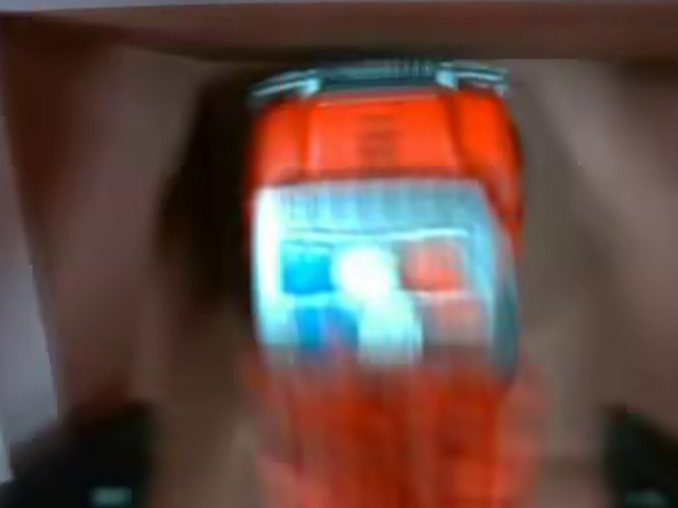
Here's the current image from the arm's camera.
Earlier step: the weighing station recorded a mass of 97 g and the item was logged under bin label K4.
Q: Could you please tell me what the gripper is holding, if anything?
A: Nothing that can be seen
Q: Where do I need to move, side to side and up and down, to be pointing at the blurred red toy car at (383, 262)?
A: right: 1 millimetre / up: 28 millimetres
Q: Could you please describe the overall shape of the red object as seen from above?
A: It is roughly a long rectangle with rounded corners.
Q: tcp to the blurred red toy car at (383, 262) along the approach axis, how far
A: 13 millimetres
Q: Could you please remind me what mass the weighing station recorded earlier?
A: 97 g
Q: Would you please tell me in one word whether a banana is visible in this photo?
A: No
